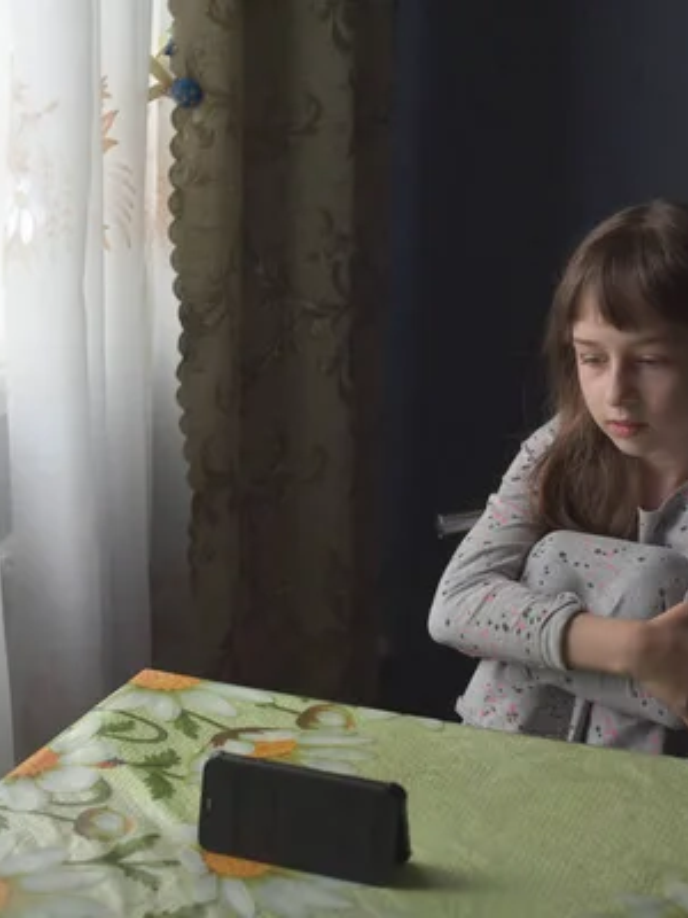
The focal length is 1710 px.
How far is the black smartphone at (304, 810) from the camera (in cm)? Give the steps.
Opposite edges: (199, 799), (410, 839)
Real size across the line of sight ≈ 13.7 cm
Size in pixels = √((410 - 199)² + (839 - 799)²) = 215 px
Distance from the camera = focal length · real size / size in pixels = 1710 · 13.7 / 215 = 109.0 cm
